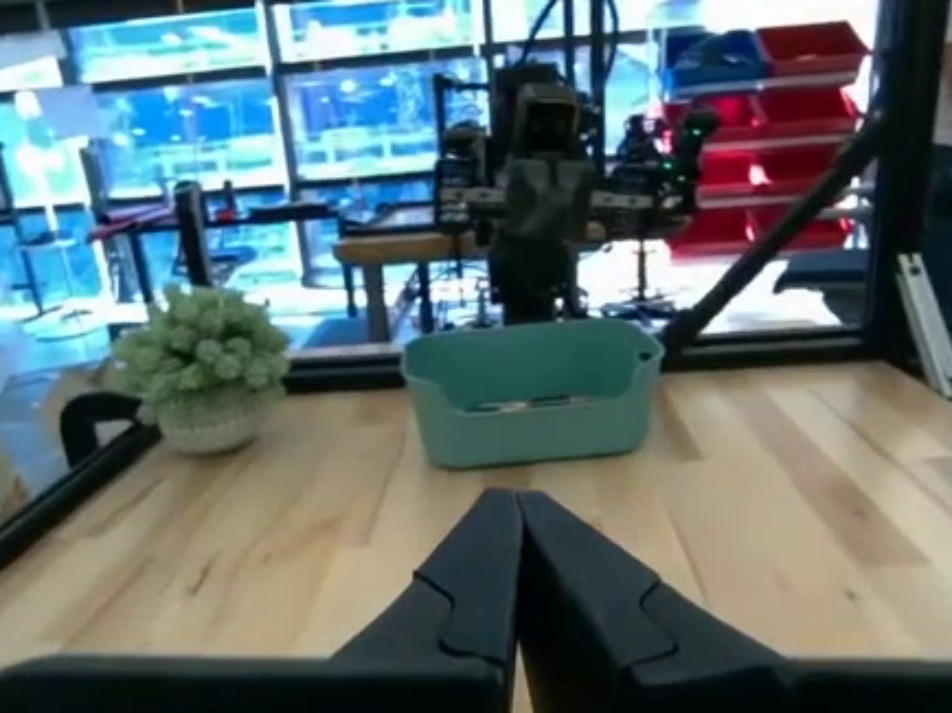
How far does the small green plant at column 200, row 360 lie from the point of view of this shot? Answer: I'd say 56.6cm.
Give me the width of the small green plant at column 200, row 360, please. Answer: It's about 13.3cm across.
